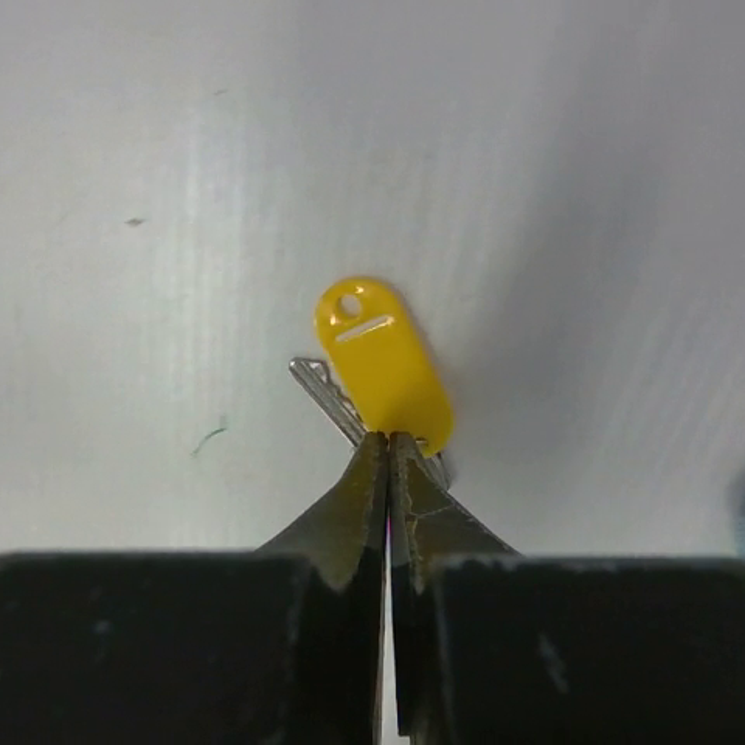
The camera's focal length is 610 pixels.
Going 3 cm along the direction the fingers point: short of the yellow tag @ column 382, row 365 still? no
